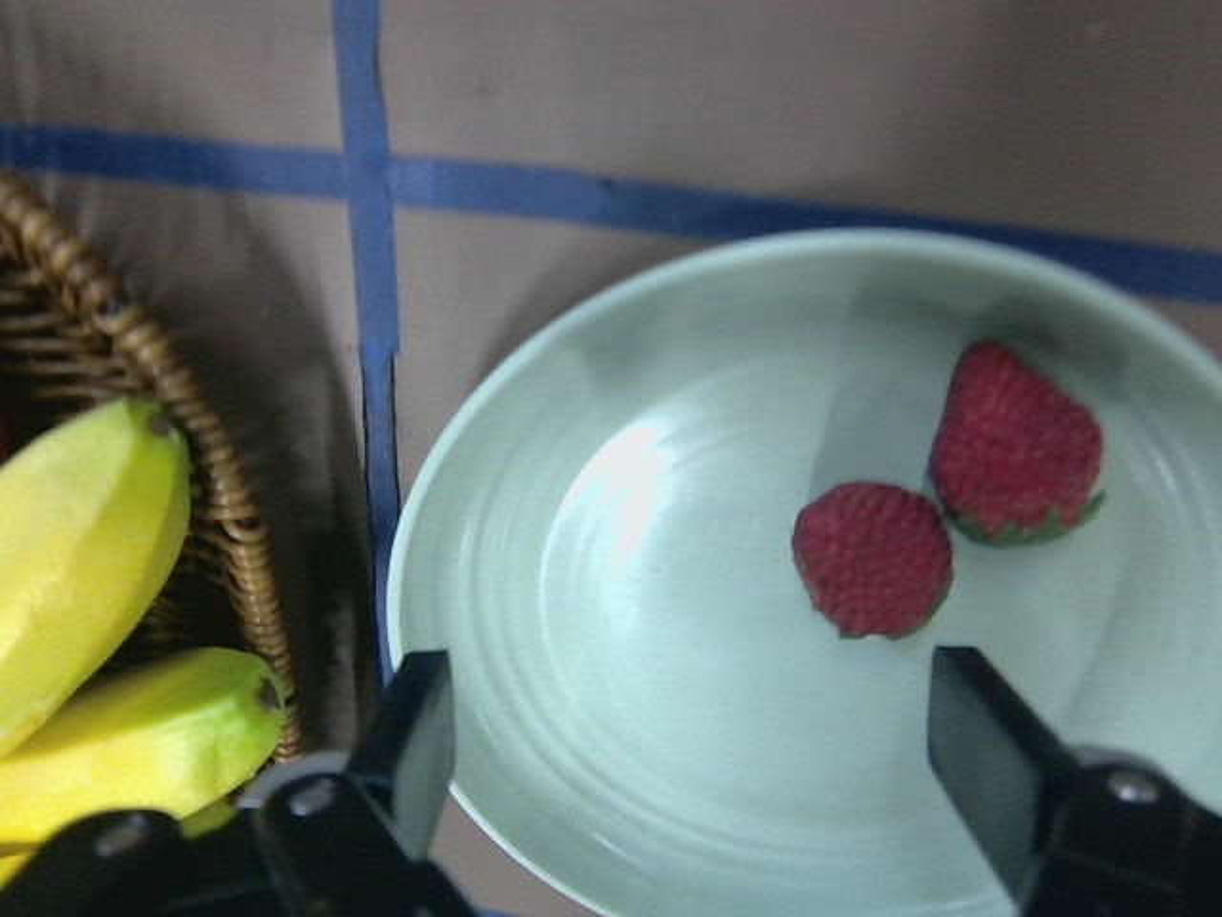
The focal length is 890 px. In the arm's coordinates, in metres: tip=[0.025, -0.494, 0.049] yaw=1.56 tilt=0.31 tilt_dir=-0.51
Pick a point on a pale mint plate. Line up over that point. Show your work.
Pale mint plate: at (680, 746)
Going straight down, the gripper lands at: (712, 532)
Error right in the image: about -0.006 m
Error up in the image: about -0.065 m
Image right, in the arm's axes = (cos(yaw), sin(yaw)) = (cos(1.56), sin(1.56)) = (0.011, 1.000)
Image up, in the arm's axes = (-sin(yaw), cos(yaw)) = (-1.000, 0.011)
Move = error right * image right + error up * image up = -0.006 * (0.011, 1.000) + (-0.065) * (-1.000, 0.011) = (0.065, -0.007) m
Target = tip + move = (0.025, -0.494) + (0.065, -0.007) = (0.090, -0.501) m
Length of the move = sqrt(0.065^2 + (-0.007)^2) = 0.065 m
Lined up before the move (within 0.02 m)? 0.065 >= 0.02, so no
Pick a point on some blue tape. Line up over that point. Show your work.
Blue tape: at (531, 191)
Going straight down, the gripper lands at: (712, 532)
Error right in the image: about -0.039 m
Error up in the image: about 0.073 m
Image right, in the arm's axes = (cos(yaw), sin(yaw)) = (cos(1.56), sin(1.56)) = (0.011, 1.000)
Image up, in the arm's axes = (-sin(yaw), cos(yaw)) = (-1.000, 0.011)
Move = error right * image right + error up * image up = -0.039 * (0.011, 1.000) + 0.073 * (-1.000, 0.011) = (-0.073, -0.038) m
Target = tip + move = (0.025, -0.494) + (-0.073, -0.038) = (-0.048, -0.532) m
Length of the move = sqrt((-0.073)^2 + (-0.038)^2) = 0.082 m
Lined up before the move (within 0.02 m)? 0.082 >= 0.02, so no
